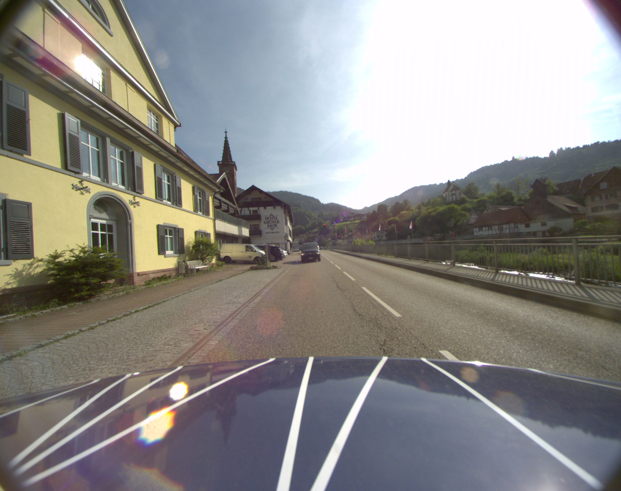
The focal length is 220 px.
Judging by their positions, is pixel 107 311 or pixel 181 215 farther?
pixel 181 215

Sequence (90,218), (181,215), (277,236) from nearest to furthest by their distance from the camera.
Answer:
(90,218), (181,215), (277,236)

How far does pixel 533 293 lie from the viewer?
5918 millimetres

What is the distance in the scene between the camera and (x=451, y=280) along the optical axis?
8.33 m

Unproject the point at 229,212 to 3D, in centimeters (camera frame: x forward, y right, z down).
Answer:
(2822, -1059, -461)

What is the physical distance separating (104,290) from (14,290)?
5.66 feet

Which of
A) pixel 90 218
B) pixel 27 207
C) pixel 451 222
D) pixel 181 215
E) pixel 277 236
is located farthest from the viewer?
pixel 451 222

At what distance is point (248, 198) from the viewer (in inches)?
1678

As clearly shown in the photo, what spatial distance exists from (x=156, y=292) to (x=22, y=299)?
321 centimetres

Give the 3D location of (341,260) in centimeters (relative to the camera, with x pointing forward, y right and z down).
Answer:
(2343, 321, 139)

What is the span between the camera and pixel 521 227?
5471 centimetres

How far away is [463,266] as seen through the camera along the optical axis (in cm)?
976

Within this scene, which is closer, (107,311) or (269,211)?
(107,311)

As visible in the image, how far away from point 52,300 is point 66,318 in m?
1.76

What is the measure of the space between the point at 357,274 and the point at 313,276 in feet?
8.73

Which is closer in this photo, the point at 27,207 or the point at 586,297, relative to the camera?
the point at 586,297

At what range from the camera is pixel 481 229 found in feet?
215

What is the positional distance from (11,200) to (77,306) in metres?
3.22

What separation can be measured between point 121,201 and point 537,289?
49.4 feet

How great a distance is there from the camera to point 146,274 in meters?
10.3

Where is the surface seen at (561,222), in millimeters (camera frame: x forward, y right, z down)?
(49442, 56605, -5821)

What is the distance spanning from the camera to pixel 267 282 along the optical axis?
10.4 m

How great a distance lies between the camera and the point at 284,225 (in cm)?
4155
